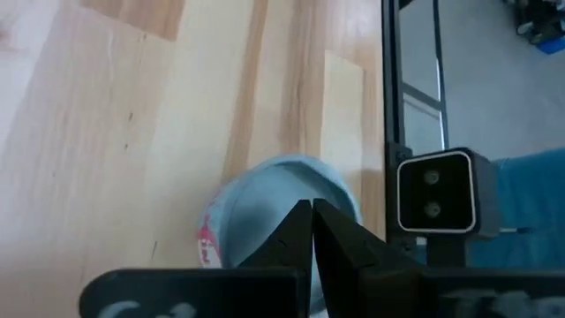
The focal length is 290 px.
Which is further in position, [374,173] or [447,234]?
[374,173]

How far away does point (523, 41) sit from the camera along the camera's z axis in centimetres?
263.9

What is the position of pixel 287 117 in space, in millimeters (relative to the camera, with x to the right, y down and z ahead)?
(1, -24, 158)

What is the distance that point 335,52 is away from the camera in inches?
7.48

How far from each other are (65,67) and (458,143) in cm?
194.8

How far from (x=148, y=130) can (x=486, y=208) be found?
0.164 metres

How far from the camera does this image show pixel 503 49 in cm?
237.0

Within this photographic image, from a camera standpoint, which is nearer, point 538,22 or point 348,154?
point 348,154

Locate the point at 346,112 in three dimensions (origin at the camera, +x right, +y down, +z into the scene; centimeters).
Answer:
(3.9, -3.1, 18.4)

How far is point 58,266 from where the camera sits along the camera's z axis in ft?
0.315

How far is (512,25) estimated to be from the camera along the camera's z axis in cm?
258.7

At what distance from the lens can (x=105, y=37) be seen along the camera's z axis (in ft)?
0.388

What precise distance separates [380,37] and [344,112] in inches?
3.29

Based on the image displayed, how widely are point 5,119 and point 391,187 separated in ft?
0.618

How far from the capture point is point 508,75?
7.537 feet

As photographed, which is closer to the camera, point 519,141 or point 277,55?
point 277,55

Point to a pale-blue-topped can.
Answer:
(282, 208)

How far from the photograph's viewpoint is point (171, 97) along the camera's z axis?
12.8 centimetres
